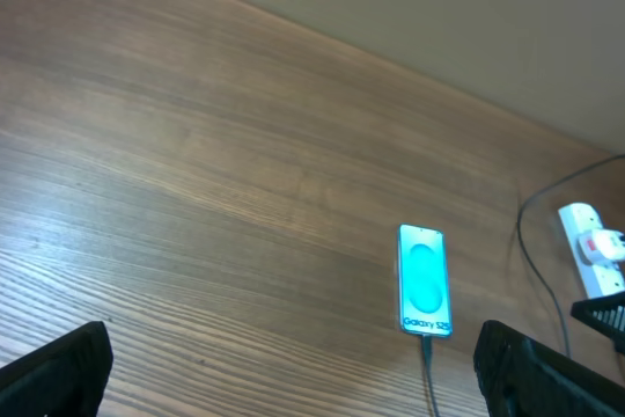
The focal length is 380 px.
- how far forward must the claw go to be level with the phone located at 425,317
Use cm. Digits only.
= 29.4
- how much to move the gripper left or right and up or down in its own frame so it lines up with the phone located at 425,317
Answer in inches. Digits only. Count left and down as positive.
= (-6.4, 10.2)
